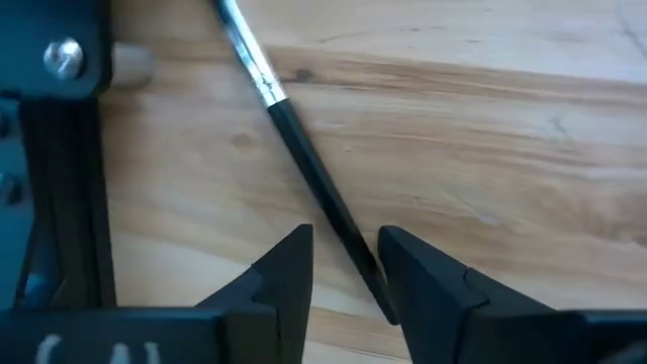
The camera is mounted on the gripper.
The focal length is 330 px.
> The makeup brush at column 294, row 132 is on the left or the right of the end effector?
left
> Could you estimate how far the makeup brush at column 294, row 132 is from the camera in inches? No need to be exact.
4 inches
